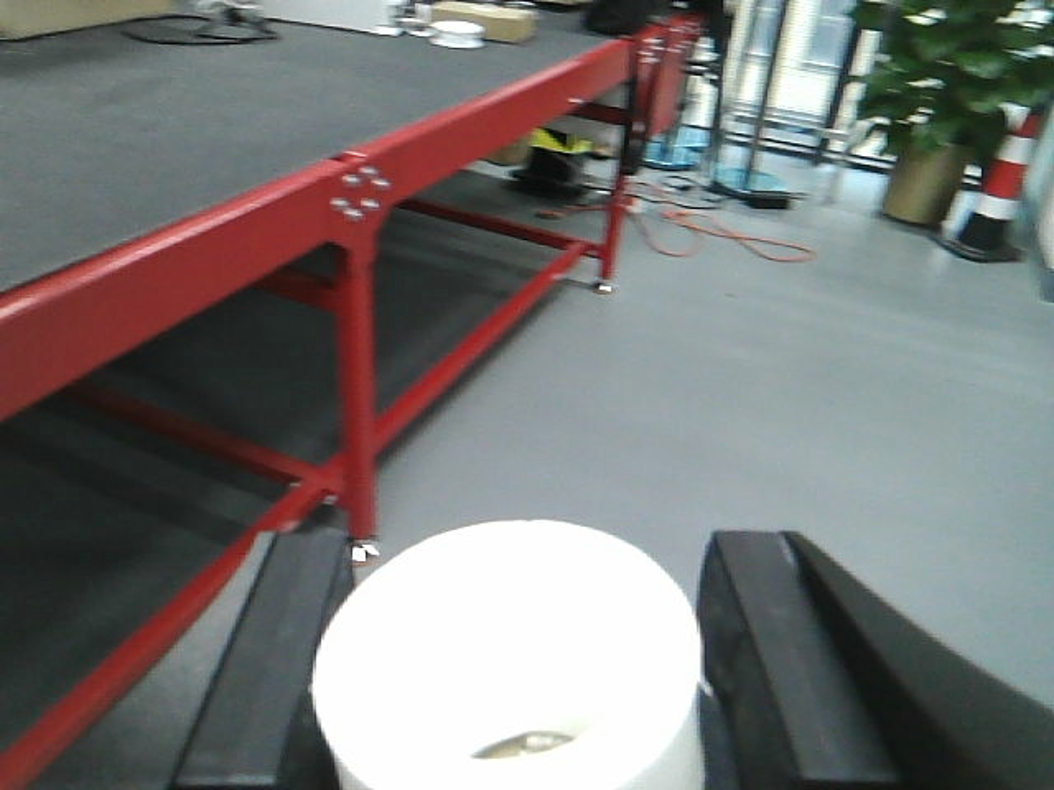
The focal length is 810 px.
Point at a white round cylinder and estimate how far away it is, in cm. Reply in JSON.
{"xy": [503, 629], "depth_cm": 11.5}
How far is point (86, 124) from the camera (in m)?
1.260
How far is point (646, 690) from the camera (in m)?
0.099
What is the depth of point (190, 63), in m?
1.639
